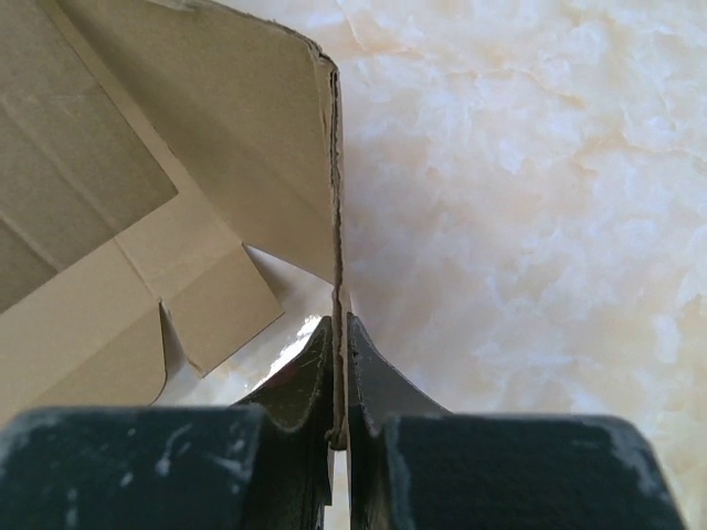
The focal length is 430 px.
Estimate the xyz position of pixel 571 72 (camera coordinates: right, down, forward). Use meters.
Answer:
(0.131, -0.118, 0.257)

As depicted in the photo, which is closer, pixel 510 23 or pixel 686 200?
pixel 686 200

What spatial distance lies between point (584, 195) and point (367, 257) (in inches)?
5.05

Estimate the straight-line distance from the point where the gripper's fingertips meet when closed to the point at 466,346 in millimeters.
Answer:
109

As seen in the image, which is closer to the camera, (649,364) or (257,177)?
(257,177)

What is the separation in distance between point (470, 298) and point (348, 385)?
16.2 cm

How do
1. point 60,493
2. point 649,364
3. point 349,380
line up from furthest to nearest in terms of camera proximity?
point 649,364, point 349,380, point 60,493

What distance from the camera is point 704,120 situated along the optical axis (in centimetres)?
24.7

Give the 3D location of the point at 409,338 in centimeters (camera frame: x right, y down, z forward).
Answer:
(3.0, 3.8, 23.6)

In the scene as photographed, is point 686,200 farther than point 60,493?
Yes

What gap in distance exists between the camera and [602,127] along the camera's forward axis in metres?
0.250

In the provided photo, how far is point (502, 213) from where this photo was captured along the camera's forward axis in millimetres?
245

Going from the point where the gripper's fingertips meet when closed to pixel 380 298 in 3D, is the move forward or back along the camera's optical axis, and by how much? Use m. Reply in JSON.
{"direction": "forward", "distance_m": 0.092}

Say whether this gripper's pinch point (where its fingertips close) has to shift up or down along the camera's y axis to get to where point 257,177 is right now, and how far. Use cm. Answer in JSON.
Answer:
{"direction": "up", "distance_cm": 6.2}

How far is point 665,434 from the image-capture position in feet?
0.720

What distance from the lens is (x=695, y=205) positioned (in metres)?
0.239

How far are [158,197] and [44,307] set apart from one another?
0.296 feet

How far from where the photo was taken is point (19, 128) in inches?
10.54

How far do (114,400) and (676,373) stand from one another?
11.85 inches

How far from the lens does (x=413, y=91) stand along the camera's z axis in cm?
26.1

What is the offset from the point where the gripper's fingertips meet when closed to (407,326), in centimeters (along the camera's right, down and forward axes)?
(3.3, 1.1, 8.8)

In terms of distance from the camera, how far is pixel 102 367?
23.9 centimetres

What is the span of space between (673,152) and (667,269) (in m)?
0.069

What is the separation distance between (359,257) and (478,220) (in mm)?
71

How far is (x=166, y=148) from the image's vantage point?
0.261m

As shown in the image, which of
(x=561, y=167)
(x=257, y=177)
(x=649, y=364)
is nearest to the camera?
(x=257, y=177)

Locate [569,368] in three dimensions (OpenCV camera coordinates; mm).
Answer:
(115, 53, 228)
